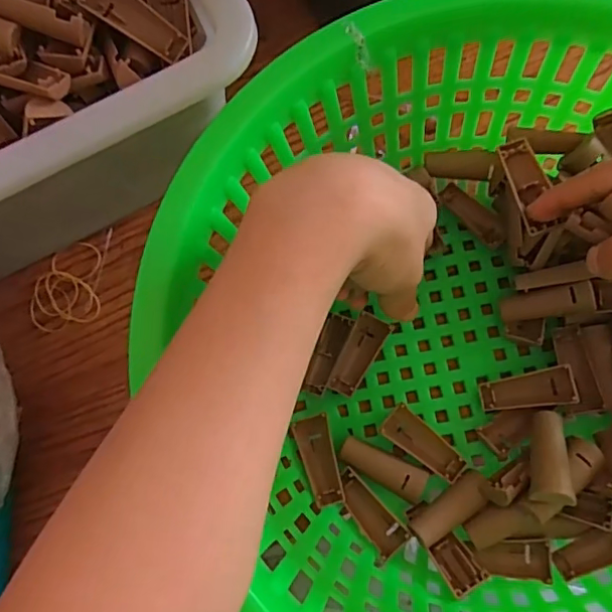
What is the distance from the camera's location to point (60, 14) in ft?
0.84

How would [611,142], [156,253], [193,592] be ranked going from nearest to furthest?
[193,592]
[156,253]
[611,142]

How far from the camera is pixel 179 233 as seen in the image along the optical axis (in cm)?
25.0

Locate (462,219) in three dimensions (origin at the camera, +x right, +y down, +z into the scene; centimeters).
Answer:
(9.8, -5.4, 35.3)

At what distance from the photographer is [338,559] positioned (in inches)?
11.24

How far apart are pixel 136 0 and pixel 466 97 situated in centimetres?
18.0

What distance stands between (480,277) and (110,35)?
0.25m

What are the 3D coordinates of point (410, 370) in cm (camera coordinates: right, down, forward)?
(6.3, 3.9, 33.9)

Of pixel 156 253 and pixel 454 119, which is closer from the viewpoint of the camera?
pixel 156 253

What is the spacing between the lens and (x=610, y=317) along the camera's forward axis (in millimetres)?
313

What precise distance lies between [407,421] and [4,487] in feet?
0.73

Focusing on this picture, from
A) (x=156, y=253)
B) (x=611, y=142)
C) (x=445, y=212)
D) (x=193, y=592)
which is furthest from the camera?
(x=445, y=212)

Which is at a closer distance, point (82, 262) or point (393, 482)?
point (393, 482)

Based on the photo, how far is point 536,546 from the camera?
0.987 ft

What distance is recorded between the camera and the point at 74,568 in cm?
17.6

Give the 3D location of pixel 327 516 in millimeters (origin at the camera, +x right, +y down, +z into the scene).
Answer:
(12, 116, 310)

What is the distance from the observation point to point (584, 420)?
0.32 meters

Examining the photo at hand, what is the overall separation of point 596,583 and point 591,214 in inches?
7.34

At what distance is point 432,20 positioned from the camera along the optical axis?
0.897 feet

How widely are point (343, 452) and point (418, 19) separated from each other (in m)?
0.23

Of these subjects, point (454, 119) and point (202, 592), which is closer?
point (202, 592)

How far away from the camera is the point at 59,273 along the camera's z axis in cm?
37.8

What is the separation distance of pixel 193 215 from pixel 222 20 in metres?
0.09
